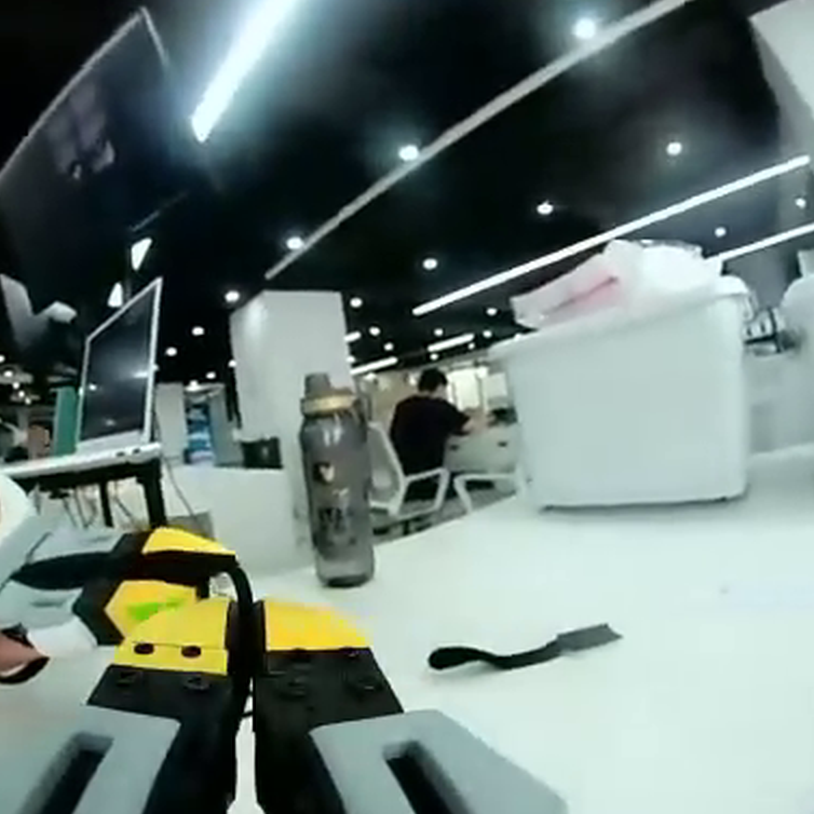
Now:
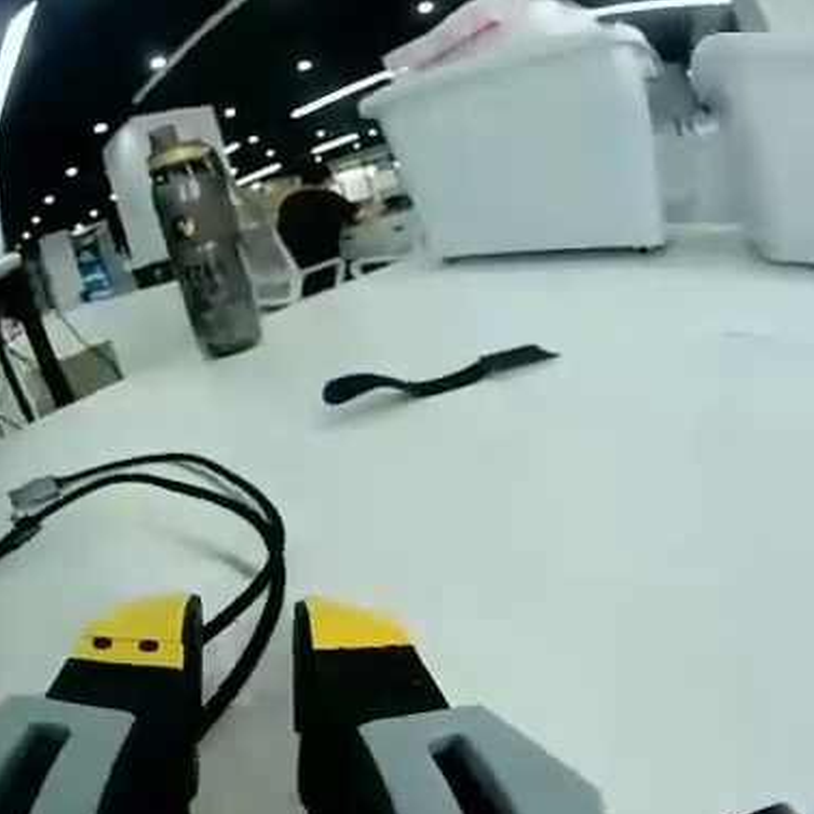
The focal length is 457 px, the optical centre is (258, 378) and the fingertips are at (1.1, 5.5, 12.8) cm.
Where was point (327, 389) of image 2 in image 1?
[432, 656]
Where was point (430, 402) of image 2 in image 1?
[512, 671]
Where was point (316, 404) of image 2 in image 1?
[422, 665]
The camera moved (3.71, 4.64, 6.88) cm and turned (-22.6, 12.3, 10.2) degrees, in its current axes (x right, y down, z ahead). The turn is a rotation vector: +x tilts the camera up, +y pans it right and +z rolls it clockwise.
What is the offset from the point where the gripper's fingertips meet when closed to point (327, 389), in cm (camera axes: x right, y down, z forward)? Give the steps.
Same point in image 1: (432, 656)
Lens distortion: too large to triangulate
Depth: about 24.5 cm
Right of the camera = (x - centre x) * depth / focal length = (327 - 258) * 24.5 / 457 = 3.7 cm
Down from the camera = (y - centre y) * depth / focal length = (389 - 378) * 24.5 / 457 = 0.6 cm
Offset = (right, down, depth) - fingertips = (3.7, 0.6, 24.5) - (1.1, 5.5, 12.8) = (2.6, -4.9, 11.7) cm
Between the fingers? no
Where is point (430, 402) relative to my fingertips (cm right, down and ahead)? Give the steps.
Same point in image 1: (512, 671)
Lens distortion: too large to triangulate
Depth: about 22.9 cm
Right of the camera: about 9.1 cm
Down from the camera: about 1.3 cm
Offset = (right, down, depth) - fingertips = (9.1, 1.3, 22.9) - (1.1, 5.5, 12.8) = (8.0, -4.2, 10.1) cm
Between the fingers? no
